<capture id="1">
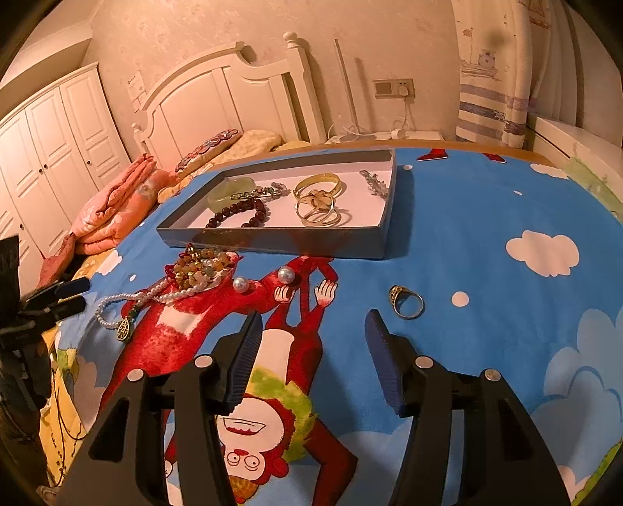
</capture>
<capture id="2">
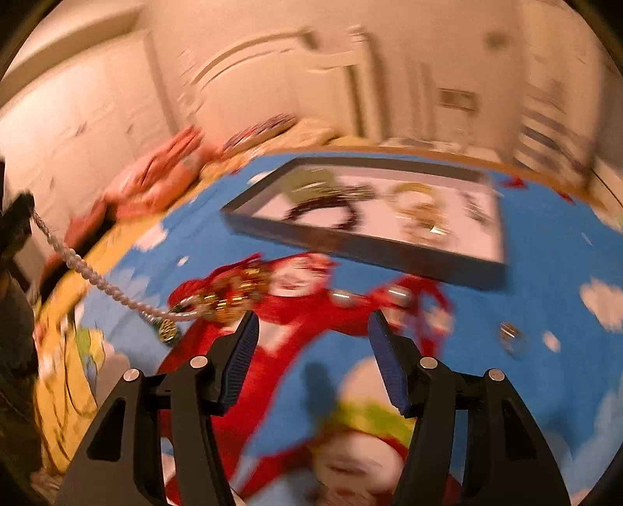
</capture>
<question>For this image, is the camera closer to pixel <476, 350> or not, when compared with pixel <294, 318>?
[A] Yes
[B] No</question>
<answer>[A] Yes</answer>
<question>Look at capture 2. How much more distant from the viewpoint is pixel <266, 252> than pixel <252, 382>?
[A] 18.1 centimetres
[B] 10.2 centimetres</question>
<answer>[B] 10.2 centimetres</answer>
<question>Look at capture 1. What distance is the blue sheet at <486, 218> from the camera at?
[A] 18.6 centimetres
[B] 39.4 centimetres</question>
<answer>[A] 18.6 centimetres</answer>
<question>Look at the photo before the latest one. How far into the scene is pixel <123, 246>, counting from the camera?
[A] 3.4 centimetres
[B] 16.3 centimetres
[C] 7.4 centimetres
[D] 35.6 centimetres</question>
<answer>[D] 35.6 centimetres</answer>
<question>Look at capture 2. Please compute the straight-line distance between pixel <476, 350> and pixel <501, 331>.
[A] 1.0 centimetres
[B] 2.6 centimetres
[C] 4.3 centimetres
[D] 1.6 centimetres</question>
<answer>[B] 2.6 centimetres</answer>
